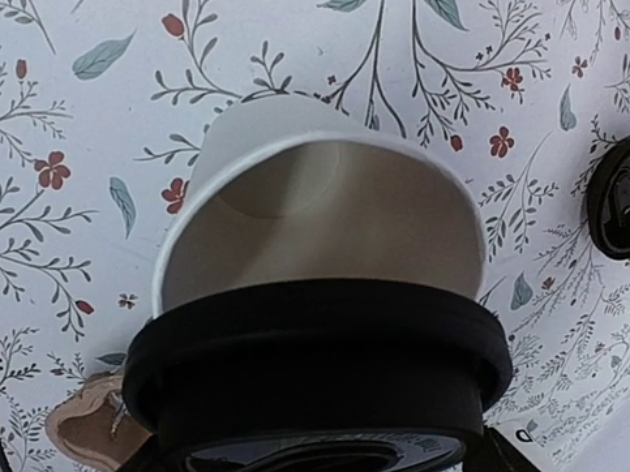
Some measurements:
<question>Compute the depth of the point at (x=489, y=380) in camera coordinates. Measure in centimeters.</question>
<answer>8.7 centimeters, roughly.</answer>
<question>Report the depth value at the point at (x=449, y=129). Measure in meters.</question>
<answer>About 0.214 meters.</answer>
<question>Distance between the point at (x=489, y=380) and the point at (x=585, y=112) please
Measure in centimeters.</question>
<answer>approx 21.4 centimeters</answer>
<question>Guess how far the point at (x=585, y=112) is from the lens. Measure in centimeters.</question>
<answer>About 22.6 centimeters from the camera.</answer>
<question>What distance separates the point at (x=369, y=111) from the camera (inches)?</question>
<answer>Close to 7.9 inches.</answer>
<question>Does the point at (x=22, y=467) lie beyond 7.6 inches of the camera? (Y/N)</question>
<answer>Y.</answer>
